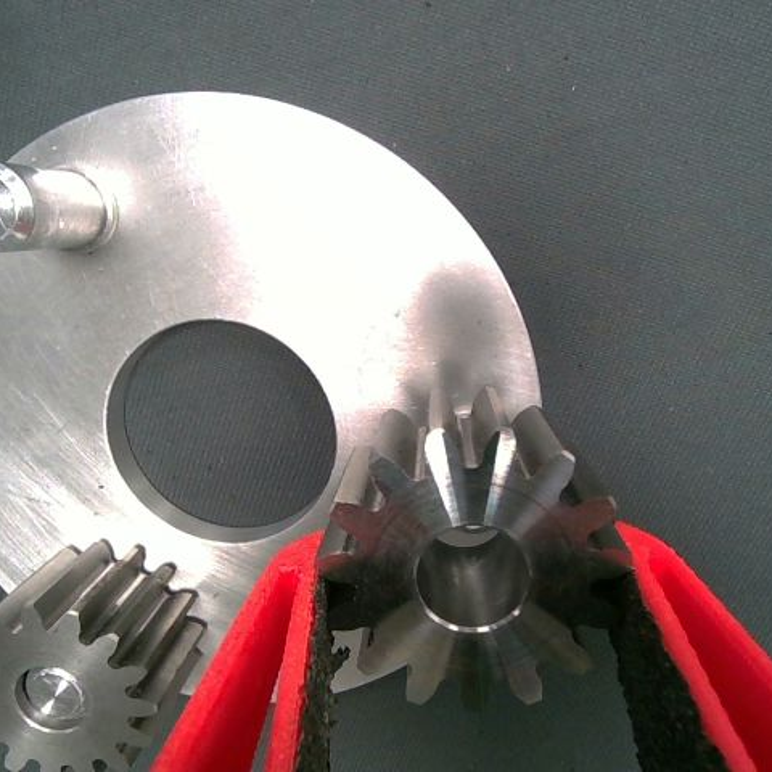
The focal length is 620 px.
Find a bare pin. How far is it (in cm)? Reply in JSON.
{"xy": [13, 211], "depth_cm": 10.3}
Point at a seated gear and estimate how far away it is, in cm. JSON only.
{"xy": [69, 684], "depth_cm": 12.3}
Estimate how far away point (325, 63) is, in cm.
12.0
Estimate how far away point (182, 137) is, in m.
0.119
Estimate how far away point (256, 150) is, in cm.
11.9
